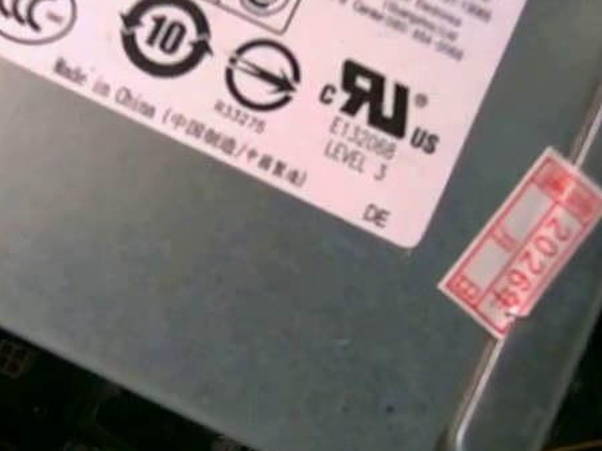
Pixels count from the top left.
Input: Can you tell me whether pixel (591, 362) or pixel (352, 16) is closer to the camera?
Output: pixel (352, 16)
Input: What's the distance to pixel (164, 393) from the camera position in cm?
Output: 3.9
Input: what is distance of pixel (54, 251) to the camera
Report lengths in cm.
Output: 3.9
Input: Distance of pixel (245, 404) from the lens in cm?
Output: 4.0
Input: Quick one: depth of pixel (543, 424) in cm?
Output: 4.3
